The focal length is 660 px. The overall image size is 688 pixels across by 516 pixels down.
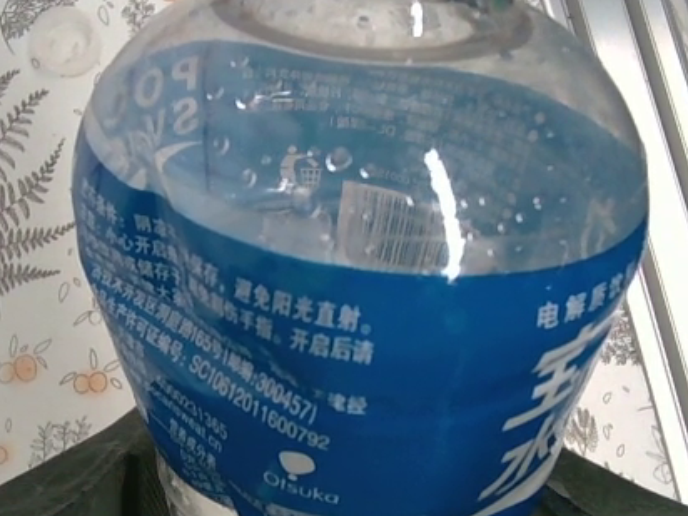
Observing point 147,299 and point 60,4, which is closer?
point 147,299

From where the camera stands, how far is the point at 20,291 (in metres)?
0.317

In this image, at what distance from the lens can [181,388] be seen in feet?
0.224

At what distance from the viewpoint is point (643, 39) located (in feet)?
1.128

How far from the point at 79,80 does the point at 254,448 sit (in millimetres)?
323

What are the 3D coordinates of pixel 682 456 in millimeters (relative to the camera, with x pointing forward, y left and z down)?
(299, -156, 92)

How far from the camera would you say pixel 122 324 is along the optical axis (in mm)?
72

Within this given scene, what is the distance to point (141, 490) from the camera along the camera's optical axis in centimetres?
9.7

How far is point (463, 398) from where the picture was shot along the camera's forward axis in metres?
0.061

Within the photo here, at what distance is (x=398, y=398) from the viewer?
60 millimetres

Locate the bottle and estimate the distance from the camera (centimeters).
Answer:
(361, 328), 5.8 centimeters

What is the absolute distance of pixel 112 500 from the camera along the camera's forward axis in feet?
0.276

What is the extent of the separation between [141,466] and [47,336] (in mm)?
242

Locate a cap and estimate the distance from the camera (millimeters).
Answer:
(64, 40), 345 millimeters

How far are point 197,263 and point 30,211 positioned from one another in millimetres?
302

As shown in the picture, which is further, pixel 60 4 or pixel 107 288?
pixel 60 4

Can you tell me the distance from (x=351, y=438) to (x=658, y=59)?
1.121 ft

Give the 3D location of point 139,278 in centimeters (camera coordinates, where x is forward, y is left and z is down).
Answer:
(6.8, 2.1, 0.2)
